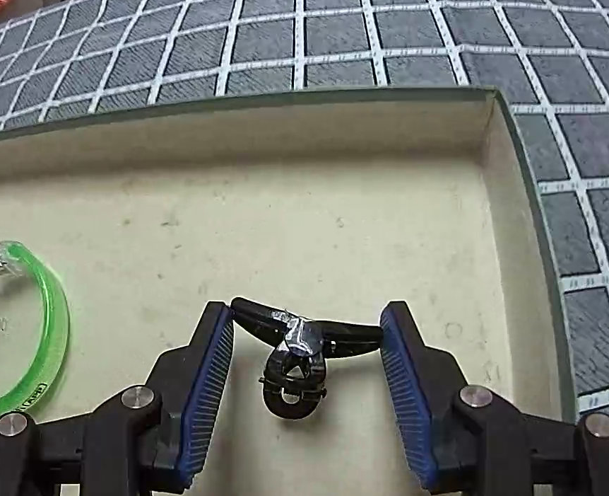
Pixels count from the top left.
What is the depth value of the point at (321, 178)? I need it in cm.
16.7 cm
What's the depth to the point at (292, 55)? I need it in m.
0.208 m
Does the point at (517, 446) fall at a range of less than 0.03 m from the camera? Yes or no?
no
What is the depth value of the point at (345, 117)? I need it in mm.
153 mm
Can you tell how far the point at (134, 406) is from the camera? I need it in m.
0.075 m
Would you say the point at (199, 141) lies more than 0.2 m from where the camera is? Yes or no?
no
